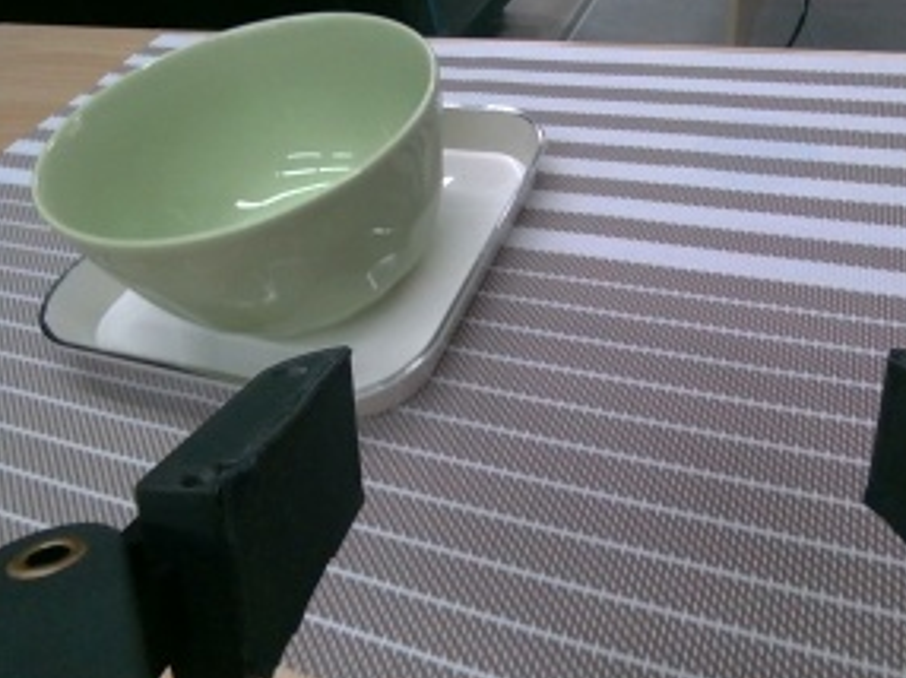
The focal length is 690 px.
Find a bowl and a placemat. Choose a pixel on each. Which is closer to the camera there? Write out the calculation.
Bowl: pixel (242, 172), depth ≈ 26.9 cm
Placemat: pixel (619, 559), depth ≈ 17.1 cm
Compare the depths: 17.1 < 26.9
Closer: placemat
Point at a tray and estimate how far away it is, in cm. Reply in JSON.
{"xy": [96, 318], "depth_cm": 24.9}
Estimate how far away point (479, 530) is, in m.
0.18
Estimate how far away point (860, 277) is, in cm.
22.1
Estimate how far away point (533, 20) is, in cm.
178.6
